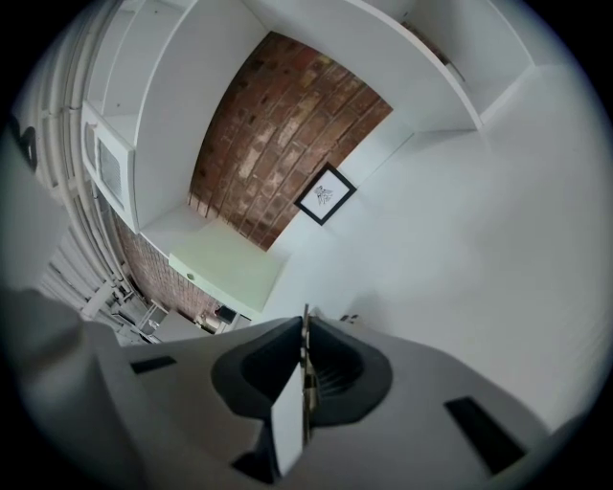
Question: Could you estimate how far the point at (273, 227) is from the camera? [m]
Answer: about 0.607 m

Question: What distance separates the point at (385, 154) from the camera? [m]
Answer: about 0.325 m

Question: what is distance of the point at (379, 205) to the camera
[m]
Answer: about 0.236 m

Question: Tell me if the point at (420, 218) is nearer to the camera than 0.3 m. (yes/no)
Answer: yes

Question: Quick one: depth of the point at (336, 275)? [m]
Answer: about 0.221 m

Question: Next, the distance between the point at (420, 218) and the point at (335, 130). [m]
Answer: about 0.401 m

